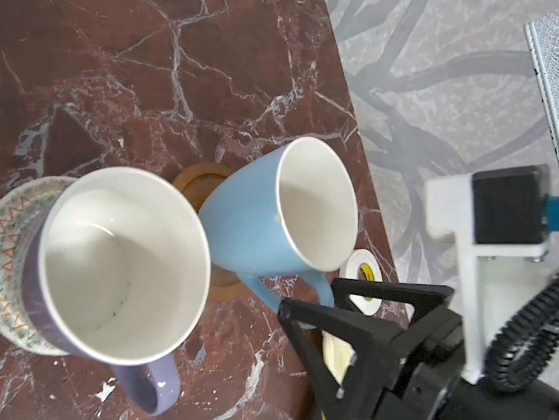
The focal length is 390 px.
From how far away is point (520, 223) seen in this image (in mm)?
172

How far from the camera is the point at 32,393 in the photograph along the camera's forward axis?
20.8cm

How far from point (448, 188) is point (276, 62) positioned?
296mm

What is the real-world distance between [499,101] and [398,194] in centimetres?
16.1

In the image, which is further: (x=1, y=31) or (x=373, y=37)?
(x=373, y=37)

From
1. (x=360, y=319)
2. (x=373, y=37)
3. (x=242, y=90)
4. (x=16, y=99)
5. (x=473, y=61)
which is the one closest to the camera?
(x=360, y=319)

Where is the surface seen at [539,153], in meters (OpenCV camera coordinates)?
(0.294, -0.058, 0.492)

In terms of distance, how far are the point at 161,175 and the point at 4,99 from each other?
11.4cm

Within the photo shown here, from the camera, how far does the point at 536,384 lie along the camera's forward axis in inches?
7.42

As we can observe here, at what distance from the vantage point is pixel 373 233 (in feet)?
1.690

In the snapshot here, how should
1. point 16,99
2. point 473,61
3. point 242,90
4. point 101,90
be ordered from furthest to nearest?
point 473,61
point 242,90
point 101,90
point 16,99

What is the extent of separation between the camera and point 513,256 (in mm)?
179

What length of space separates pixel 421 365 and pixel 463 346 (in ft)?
0.099

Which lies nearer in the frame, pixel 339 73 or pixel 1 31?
pixel 1 31

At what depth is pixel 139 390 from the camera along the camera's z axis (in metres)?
0.203

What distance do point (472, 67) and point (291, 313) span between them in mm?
422

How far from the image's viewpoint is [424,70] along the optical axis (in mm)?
554

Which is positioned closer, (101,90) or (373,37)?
(101,90)

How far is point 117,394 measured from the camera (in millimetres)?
244

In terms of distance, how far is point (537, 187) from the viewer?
17.0 centimetres

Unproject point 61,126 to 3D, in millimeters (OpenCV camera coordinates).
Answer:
(-150, -53, 255)

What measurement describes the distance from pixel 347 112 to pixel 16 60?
0.383 m

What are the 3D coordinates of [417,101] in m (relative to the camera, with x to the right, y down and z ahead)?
(0.183, -0.134, 0.565)
